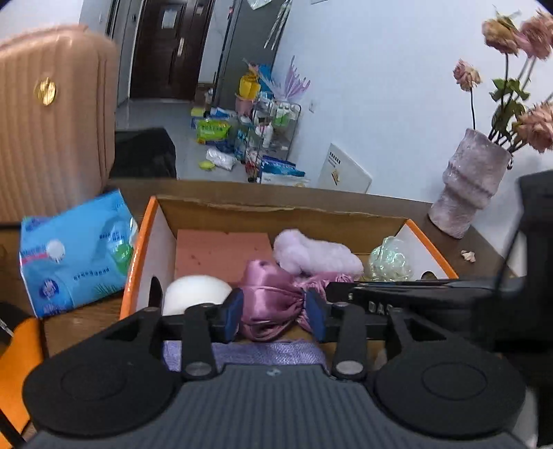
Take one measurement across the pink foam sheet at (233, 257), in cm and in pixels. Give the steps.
Physical size: about 9.6 cm
Edge pixels: (175, 255), (271, 259)
Apparent size = sqrt((271 - 175)^2 + (259 - 255)^2) = 96 px
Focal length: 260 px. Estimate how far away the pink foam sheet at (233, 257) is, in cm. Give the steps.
Depth = focal length * physical size / apparent size = 260 * 9.6 / 96 = 26.0 cm
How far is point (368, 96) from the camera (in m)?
1.092
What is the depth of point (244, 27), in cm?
203.5
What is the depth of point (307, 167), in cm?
170.1
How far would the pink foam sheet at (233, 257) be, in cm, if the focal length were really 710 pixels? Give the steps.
Depth = focal length * physical size / apparent size = 710 * 9.6 / 96 = 71.0 cm
